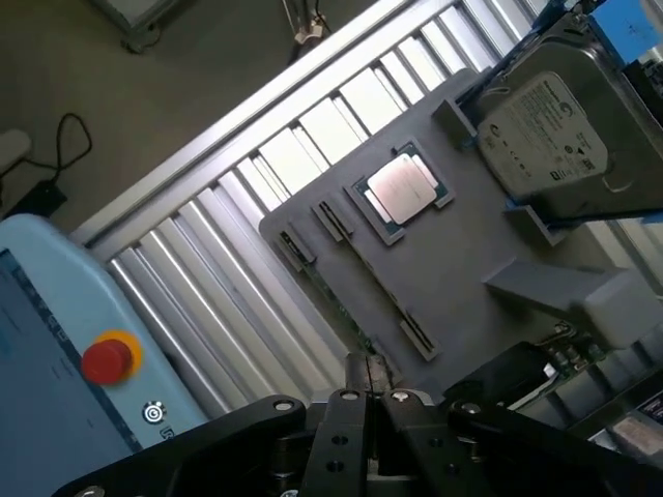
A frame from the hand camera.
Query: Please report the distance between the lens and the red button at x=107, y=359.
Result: around 0.271 m
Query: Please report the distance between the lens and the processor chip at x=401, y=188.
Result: around 0.302 m
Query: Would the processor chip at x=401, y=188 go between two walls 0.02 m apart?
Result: no
